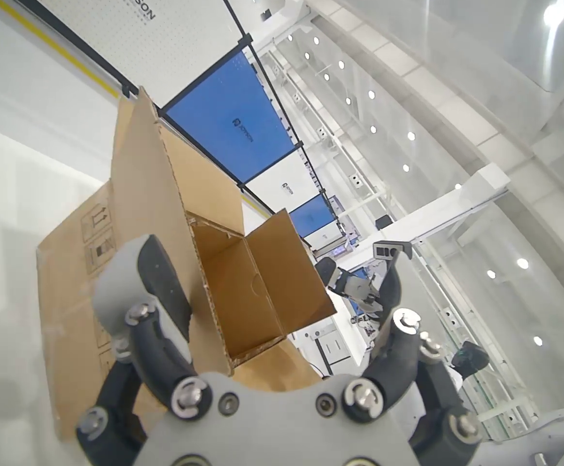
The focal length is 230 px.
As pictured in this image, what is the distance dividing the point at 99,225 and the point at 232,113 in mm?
2646

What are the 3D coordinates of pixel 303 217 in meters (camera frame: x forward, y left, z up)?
(5.191, -0.476, 0.337)

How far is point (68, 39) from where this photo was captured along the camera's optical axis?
159.7 cm

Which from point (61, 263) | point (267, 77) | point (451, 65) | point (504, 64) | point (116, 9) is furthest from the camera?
point (451, 65)

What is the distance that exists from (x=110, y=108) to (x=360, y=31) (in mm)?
9049

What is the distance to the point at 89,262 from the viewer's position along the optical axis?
0.23 metres

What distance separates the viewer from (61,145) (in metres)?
1.14

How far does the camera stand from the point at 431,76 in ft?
22.76

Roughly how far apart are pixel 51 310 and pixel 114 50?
2356 millimetres

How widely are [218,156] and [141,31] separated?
140.1 cm

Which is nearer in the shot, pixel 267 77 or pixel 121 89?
pixel 121 89

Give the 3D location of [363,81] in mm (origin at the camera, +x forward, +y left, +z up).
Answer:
(8488, -2967, 5513)

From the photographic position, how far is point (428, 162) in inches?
310.52

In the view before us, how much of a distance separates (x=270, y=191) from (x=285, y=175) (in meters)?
0.39

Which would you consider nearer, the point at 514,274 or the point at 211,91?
the point at 211,91

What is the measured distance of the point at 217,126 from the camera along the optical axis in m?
2.60

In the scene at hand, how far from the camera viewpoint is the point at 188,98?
2230 millimetres

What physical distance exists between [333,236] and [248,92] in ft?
16.58

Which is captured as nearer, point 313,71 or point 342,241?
point 342,241

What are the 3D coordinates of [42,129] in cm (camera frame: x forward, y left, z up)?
(108.1, 120.7, 52.2)

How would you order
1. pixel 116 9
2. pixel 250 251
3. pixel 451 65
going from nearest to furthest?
pixel 250 251
pixel 116 9
pixel 451 65

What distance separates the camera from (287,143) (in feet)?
10.42

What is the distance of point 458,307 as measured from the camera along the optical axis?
7.32 metres
